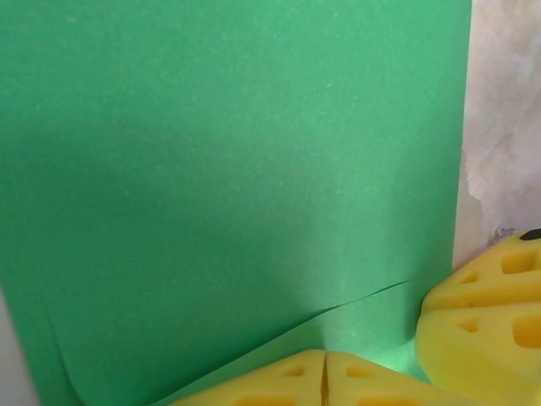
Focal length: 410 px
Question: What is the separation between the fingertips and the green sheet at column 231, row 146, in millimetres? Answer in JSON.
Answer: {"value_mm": 55}

